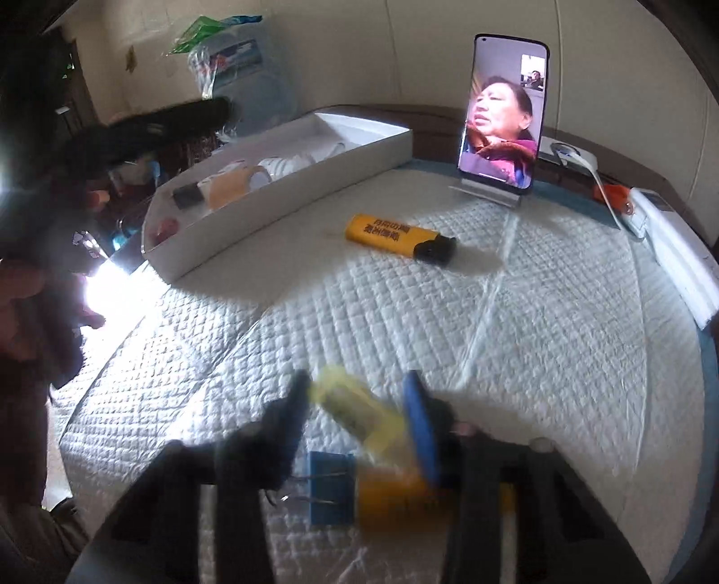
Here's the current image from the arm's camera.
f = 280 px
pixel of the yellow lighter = x=396, y=235
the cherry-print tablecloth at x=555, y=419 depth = no cherry-print tablecloth in view
